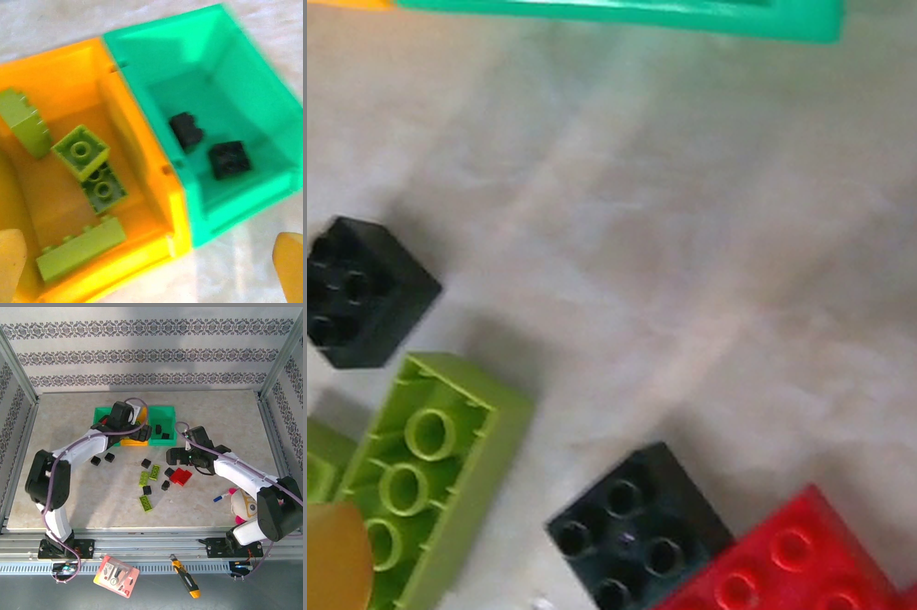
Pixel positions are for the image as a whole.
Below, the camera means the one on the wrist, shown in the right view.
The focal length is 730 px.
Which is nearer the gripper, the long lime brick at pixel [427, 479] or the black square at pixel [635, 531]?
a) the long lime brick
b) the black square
b
